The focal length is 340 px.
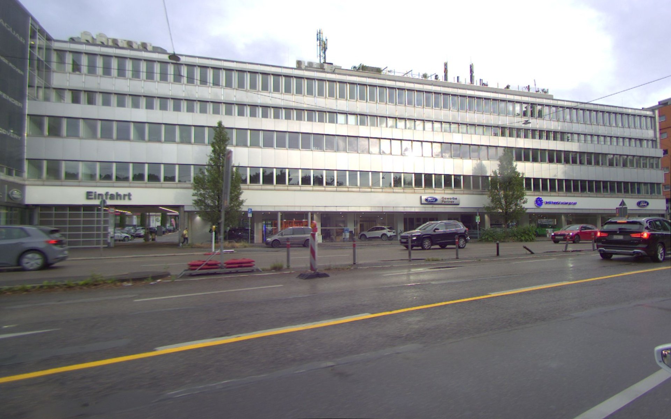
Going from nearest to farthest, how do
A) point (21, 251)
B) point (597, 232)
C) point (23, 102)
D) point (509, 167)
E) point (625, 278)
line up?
1. point (625, 278)
2. point (21, 251)
3. point (597, 232)
4. point (23, 102)
5. point (509, 167)

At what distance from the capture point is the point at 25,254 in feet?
38.1

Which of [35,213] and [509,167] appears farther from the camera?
[509,167]

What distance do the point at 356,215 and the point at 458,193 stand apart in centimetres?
1337

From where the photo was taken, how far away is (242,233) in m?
32.7

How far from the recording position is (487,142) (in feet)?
134

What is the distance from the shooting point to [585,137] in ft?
165

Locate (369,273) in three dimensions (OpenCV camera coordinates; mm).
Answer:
(832, 1583, 9185)

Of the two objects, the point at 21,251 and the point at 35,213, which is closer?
the point at 21,251

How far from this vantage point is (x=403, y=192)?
37171 millimetres

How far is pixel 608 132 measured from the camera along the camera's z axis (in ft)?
168

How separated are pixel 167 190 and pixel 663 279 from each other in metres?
32.3

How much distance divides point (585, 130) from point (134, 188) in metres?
57.9

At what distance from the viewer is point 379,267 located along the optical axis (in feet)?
34.8

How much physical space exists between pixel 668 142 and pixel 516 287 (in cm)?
10304

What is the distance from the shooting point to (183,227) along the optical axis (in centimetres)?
3039

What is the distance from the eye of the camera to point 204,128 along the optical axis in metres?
32.0

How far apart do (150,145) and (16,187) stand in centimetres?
1011

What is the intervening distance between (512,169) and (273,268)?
34575mm

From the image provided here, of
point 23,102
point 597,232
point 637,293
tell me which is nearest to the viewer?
point 637,293

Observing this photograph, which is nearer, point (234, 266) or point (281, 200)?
point (234, 266)

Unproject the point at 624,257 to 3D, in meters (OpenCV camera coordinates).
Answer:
(11.29, 1.72, 13.57)

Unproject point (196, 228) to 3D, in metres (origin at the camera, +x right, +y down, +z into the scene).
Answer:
(-14.15, 1.64, 34.53)
